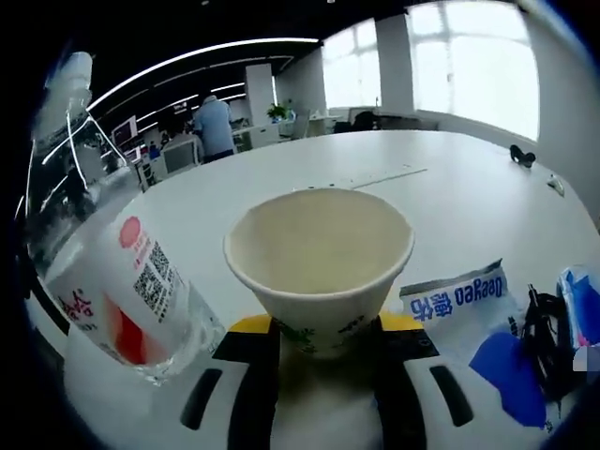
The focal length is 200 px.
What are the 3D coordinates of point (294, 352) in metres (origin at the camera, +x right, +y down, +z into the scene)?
(-0.016, 0.077, 0.107)

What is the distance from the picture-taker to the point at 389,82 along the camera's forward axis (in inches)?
87.00

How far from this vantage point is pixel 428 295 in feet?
0.36

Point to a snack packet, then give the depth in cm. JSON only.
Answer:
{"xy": [455, 295], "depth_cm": 10.4}

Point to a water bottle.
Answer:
[112, 290]

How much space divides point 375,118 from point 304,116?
990mm

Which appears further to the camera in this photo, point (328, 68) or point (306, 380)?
point (328, 68)

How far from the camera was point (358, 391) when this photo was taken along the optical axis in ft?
0.27

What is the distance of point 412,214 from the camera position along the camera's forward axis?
227mm

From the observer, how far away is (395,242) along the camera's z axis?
0.263 ft

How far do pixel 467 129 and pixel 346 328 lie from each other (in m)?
2.58

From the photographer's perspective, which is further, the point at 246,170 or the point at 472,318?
the point at 246,170

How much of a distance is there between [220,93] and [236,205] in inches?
248.74

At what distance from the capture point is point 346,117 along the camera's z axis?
2863 millimetres

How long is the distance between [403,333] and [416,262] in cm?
10.2

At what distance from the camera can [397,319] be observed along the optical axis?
8.7cm

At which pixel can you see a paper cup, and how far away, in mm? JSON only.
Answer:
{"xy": [319, 262], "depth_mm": 109}

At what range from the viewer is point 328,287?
11.3 centimetres

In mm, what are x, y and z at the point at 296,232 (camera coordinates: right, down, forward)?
(-12, 1, 101)

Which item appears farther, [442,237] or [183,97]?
[183,97]
